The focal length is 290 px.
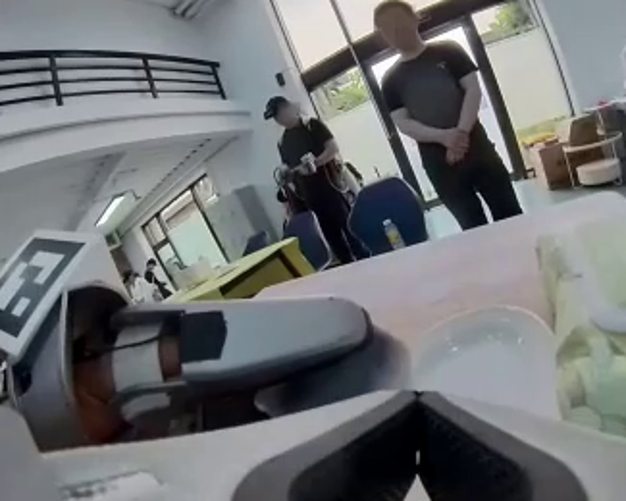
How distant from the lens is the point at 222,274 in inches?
67.01

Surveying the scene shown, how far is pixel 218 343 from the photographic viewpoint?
0.111 meters

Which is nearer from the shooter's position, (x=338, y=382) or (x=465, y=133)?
(x=338, y=382)

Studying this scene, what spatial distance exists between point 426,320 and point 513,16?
448.5cm

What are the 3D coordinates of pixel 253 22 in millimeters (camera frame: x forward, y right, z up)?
(3989, -1155, 3429)

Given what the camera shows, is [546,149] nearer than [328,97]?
Yes

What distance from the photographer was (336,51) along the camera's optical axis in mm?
3777

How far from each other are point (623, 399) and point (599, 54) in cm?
440.0

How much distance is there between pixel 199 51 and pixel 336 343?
570.4cm

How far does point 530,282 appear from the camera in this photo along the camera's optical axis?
0.675 feet

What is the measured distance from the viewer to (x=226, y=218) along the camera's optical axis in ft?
16.527

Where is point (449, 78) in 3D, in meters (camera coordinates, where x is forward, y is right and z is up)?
(1.108, 0.576, 0.809)

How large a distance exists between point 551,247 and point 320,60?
4711 millimetres

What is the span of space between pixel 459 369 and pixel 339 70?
179.75 inches

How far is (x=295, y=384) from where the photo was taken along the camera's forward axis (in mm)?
123

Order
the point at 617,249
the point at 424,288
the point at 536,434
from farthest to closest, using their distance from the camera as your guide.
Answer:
1. the point at 424,288
2. the point at 617,249
3. the point at 536,434

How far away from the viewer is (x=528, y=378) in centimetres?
12.2

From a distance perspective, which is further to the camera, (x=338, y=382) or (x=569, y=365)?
(x=338, y=382)

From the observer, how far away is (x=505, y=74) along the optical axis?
111.42 inches

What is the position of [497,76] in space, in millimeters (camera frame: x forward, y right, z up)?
(2893, 2243, 2349)

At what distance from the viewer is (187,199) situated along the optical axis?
577.7 centimetres

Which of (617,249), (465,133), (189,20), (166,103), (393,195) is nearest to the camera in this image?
(617,249)

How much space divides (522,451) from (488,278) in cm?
23.6
